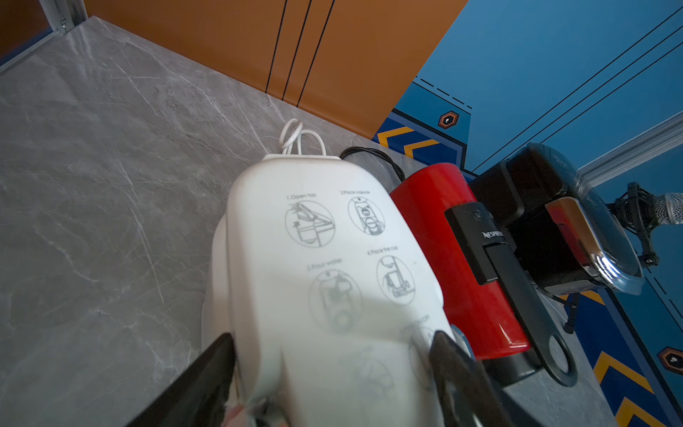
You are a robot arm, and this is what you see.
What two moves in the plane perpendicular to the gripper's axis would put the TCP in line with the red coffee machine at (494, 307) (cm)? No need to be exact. 14 cm to the right, 7 cm down
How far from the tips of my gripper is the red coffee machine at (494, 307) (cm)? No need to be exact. Approx. 17 cm
